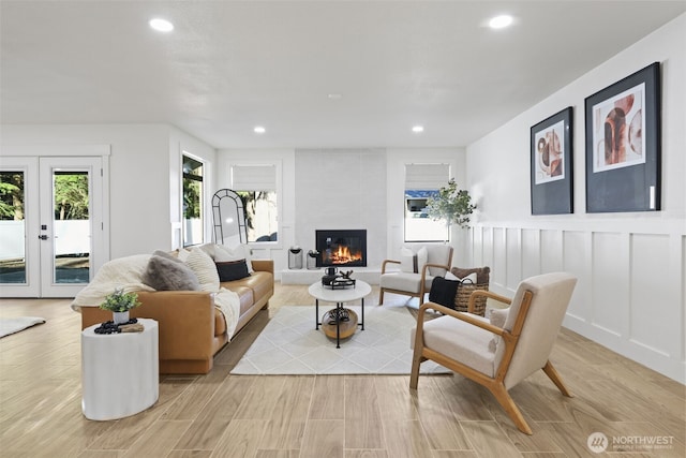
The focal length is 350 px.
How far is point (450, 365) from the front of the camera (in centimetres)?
225

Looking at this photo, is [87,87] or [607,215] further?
[87,87]

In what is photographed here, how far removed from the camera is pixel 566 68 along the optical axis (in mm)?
3281

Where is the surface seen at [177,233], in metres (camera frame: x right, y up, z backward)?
(-2.53, -0.07, -5.31)

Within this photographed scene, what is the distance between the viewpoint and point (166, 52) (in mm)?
2957

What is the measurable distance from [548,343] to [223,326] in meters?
2.38

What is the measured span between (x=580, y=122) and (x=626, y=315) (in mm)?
1910

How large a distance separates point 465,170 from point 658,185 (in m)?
4.35

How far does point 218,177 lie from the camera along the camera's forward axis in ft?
23.1

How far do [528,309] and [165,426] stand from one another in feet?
7.18

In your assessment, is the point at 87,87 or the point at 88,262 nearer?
the point at 87,87

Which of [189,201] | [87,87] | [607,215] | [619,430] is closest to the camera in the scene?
[619,430]

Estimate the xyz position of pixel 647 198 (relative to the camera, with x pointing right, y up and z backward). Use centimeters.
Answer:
(238, 23, -272)

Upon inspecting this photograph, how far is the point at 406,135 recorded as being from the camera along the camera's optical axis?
5.93 m

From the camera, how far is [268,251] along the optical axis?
7.05 m

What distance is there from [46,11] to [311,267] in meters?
5.14

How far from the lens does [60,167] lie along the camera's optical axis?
5273mm

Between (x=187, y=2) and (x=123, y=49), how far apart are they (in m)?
1.04

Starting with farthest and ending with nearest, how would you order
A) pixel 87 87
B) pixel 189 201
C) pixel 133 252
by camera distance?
1. pixel 189 201
2. pixel 133 252
3. pixel 87 87

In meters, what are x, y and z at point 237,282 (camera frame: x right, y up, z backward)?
(-1.24, -0.63, -4.07)

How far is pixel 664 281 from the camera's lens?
264cm

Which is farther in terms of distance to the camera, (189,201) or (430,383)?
(189,201)

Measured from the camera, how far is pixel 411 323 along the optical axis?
397 centimetres
